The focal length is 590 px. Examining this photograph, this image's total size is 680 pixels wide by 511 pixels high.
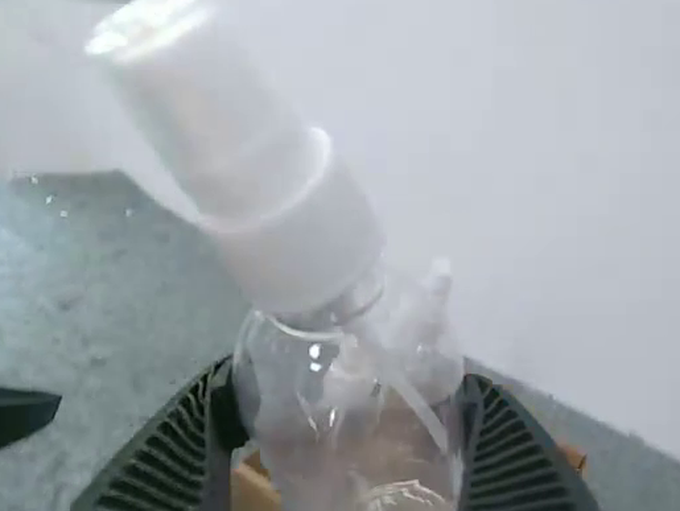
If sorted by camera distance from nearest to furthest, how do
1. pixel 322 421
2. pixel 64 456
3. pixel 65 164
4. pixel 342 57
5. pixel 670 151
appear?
pixel 322 421 → pixel 64 456 → pixel 670 151 → pixel 342 57 → pixel 65 164

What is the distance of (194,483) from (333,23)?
0.54 m

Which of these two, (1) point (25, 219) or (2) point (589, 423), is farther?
(1) point (25, 219)

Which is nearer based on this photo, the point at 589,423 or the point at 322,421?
the point at 322,421

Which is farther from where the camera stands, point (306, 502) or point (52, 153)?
point (52, 153)

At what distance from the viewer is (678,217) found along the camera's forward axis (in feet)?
1.45

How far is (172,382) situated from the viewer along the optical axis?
0.42 metres

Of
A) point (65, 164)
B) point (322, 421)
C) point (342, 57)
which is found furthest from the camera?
point (65, 164)

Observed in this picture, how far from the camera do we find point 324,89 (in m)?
0.59

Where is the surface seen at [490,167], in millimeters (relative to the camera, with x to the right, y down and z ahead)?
(130, -76, 511)

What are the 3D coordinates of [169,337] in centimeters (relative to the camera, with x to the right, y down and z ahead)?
(-13.2, 6.4, 46.8)

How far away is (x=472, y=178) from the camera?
20.51 inches

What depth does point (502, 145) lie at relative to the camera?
1.653ft

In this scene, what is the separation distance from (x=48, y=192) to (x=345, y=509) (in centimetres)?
67.1

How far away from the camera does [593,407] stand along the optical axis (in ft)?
1.66

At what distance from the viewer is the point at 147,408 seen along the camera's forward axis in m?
0.39

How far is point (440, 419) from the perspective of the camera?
0.367 feet

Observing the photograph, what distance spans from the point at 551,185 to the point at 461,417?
412 millimetres

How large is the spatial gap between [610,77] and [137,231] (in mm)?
465

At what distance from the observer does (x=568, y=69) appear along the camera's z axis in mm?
468

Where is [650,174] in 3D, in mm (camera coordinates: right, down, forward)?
(236, -61, 449)

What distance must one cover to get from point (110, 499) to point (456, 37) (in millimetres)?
497

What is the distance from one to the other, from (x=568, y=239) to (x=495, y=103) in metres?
0.13
